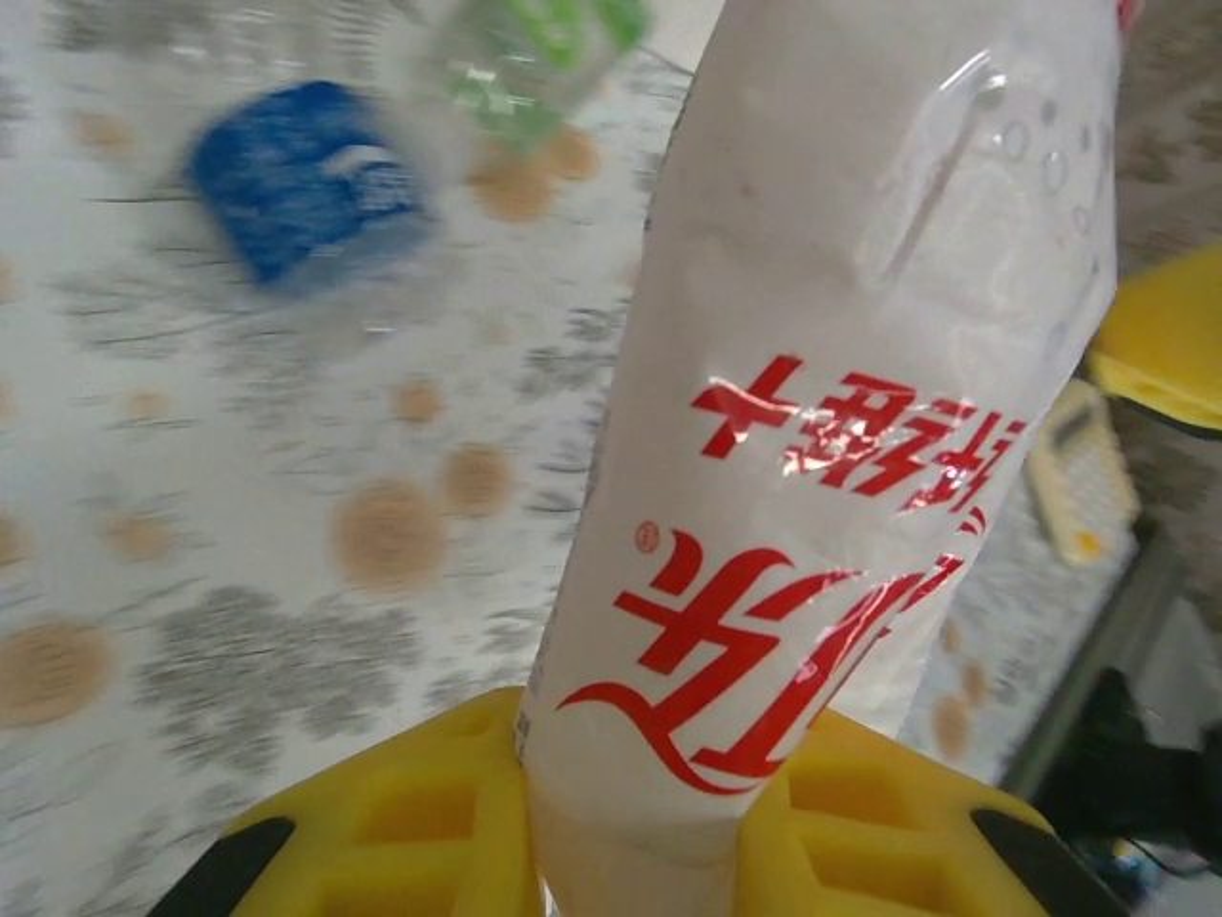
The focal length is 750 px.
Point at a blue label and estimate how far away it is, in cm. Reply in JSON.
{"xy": [298, 172], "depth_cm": 22.1}
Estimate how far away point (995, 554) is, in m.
0.518
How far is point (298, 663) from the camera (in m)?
0.246
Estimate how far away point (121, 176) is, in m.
0.243
